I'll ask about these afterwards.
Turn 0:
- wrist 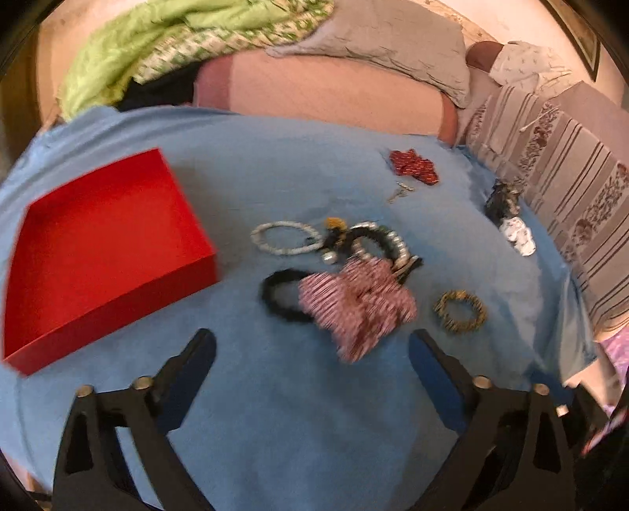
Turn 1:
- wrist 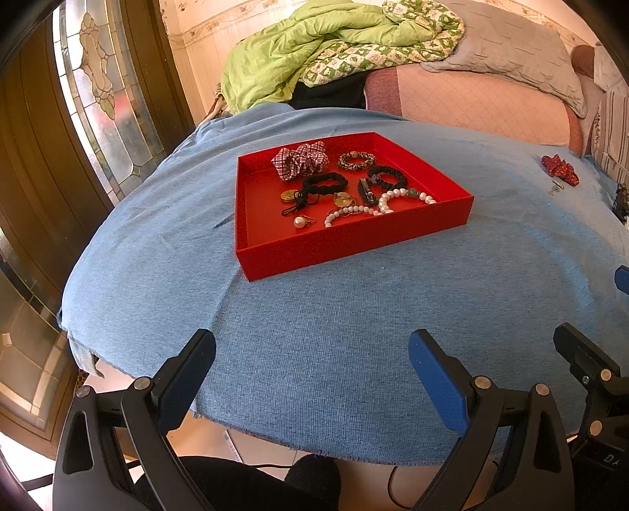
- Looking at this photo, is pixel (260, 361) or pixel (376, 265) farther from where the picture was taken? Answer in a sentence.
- The farther one is pixel (376, 265).
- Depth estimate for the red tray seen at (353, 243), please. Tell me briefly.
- Around 20.2 centimetres.
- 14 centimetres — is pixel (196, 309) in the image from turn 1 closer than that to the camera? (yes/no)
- No
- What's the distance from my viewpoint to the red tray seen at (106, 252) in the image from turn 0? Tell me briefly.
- Looks like 17.7 centimetres.
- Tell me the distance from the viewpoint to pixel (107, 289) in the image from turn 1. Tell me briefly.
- Approximately 23.2 centimetres.
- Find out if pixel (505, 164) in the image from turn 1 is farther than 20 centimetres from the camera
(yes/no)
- Yes
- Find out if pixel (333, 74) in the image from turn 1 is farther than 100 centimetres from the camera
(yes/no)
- No
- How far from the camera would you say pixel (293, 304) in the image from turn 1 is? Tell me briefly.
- 18.2 centimetres from the camera.
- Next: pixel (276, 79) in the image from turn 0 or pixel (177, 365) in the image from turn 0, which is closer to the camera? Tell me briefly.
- Looks like pixel (177, 365) in the image from turn 0.
